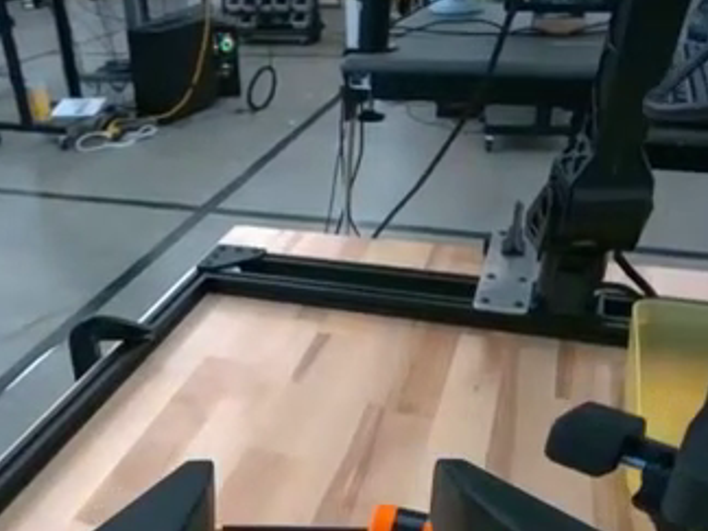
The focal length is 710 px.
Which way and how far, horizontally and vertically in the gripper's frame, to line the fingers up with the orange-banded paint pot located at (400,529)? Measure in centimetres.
Move 7.3 centimetres to the right and 19.0 centimetres down.

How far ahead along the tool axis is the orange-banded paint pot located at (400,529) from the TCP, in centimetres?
About 27.9 centimetres, forward only.

